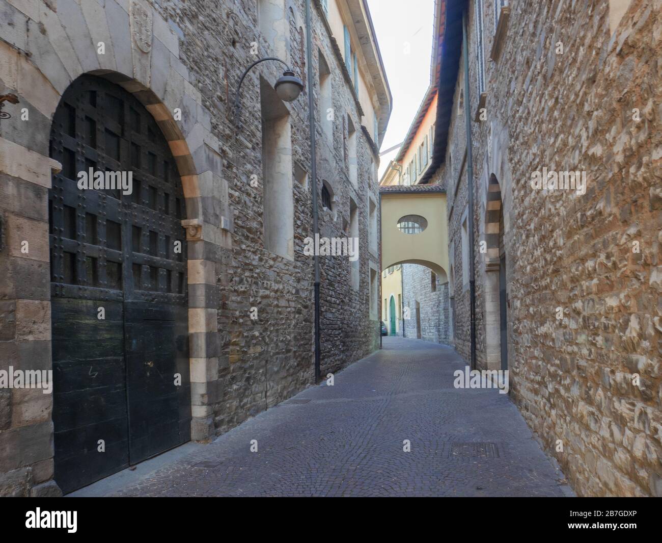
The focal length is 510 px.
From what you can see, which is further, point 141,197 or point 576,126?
point 141,197

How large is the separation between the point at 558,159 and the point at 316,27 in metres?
8.00

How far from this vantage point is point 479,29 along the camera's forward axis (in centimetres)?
857

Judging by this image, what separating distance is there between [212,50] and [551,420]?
4853 mm

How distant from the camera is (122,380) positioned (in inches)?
157

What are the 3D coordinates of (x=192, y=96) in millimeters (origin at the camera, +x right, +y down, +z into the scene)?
(-1348, -1702, 5000)

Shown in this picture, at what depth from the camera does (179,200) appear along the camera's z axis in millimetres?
4984

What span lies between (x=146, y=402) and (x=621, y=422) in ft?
11.4

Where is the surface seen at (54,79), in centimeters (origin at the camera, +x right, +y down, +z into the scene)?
(-169, -117, 315)

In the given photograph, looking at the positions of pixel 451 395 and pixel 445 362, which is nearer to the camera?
pixel 451 395

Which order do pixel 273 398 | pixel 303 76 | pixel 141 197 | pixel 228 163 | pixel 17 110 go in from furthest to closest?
1. pixel 303 76
2. pixel 273 398
3. pixel 228 163
4. pixel 141 197
5. pixel 17 110

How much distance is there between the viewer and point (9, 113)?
280 centimetres

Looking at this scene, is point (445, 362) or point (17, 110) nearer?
point (17, 110)

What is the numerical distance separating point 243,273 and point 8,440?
11.4ft

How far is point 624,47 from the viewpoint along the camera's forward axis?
233 centimetres

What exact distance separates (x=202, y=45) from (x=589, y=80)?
3.89 metres

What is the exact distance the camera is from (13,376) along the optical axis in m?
2.73

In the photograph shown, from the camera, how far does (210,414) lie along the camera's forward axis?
5.02 m

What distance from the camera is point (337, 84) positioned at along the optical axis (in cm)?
1197

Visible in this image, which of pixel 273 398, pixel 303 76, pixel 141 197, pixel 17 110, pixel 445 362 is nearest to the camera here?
pixel 17 110

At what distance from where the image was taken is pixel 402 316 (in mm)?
32656

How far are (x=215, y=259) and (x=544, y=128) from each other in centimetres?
327

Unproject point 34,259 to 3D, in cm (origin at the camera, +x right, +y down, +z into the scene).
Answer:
(-169, -7, 293)
